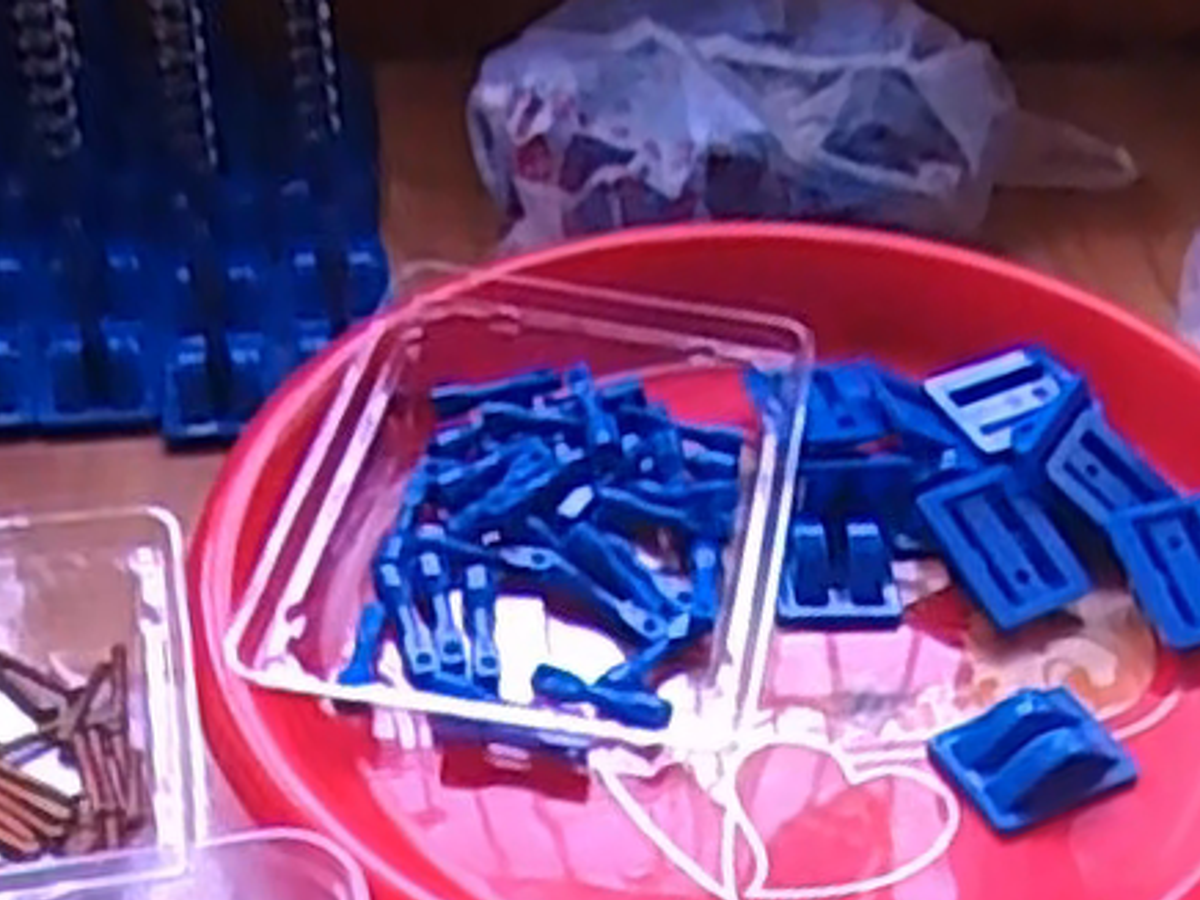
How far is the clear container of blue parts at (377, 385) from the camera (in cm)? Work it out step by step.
Edge pixels: (221, 627), (757, 712)
True span ≈ 14.5 cm
Span in the image = sqrt((757 - 221)^2 + (712 - 627)^2) = 543 px
Focal length ≈ 1840 px
Depth = focal length * true span / span in the image = 1840 * 14.5 / 543 = 49.1 cm
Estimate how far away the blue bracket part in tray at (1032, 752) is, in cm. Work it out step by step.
Edge pixels: (961, 797), (1101, 722)
True span ≈ 3.9 cm
Span in the image = sqrt((1101 - 961)^2 + (797 - 722)^2) = 159 px
Depth = focal length * true span / span in the image = 1840 * 3.9 / 159 = 45.1 cm
